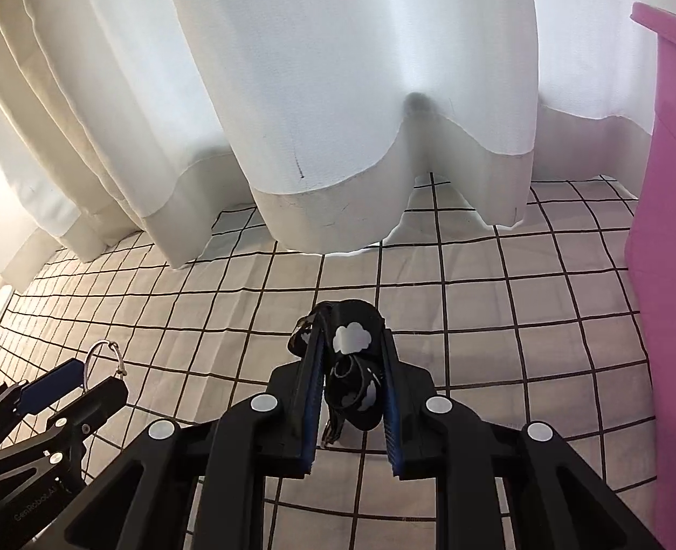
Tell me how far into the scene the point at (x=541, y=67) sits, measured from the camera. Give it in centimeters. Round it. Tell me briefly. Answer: The point at (x=541, y=67) is at a depth of 19 centimeters.
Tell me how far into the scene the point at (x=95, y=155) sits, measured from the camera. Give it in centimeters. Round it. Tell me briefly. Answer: The point at (x=95, y=155) is at a depth of 28 centimeters.
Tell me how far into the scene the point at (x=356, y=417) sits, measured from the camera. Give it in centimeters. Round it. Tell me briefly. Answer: The point at (x=356, y=417) is at a depth of 10 centimeters.
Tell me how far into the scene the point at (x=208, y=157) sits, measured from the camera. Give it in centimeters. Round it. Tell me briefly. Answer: The point at (x=208, y=157) is at a depth of 32 centimeters.
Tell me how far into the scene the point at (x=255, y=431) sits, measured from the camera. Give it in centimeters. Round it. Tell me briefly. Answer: The point at (x=255, y=431) is at a depth of 7 centimeters.
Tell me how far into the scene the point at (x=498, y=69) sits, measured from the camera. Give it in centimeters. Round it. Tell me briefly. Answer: The point at (x=498, y=69) is at a depth of 15 centimeters.
